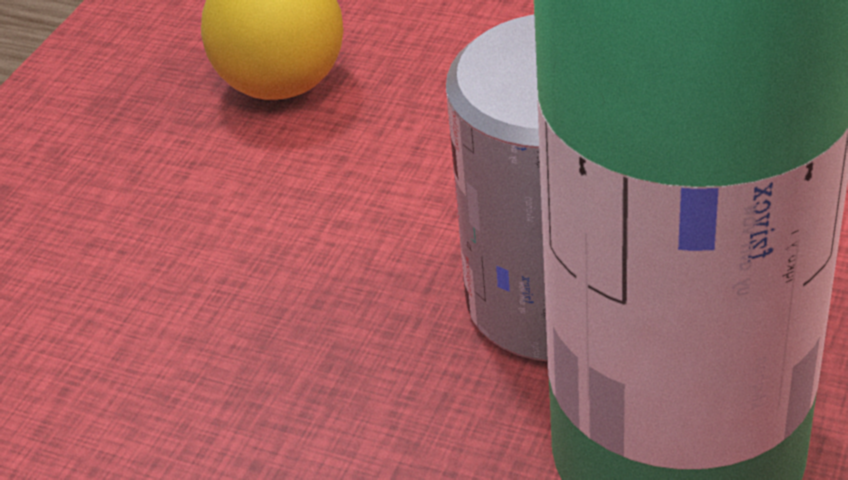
which one is more distant the spot at pixel (449,220) or the spot at pixel (664,74)
Answer:
The spot at pixel (449,220).
Depth reading at the spot at pixel (633,399)?
Answer:
44.0 centimeters.
Give the depth of the spot at pixel (791,409) relative to the camera.
Answer:
45.2 centimeters.
Camera-to-spot at pixel (636,106) range?
Answer:
36.6 centimeters.
What depth would a depth sensor at the camera report for the spot at pixel (676,233)?
Answer:
39.0 centimeters.
Estimate how far from the lens the spot at pixel (799,350) is.
Answer:
43.4 centimeters.
Tell me how far it is between the spot at pixel (791,409) and the spot at pixel (633,399).
Answer:
5.2 centimeters.
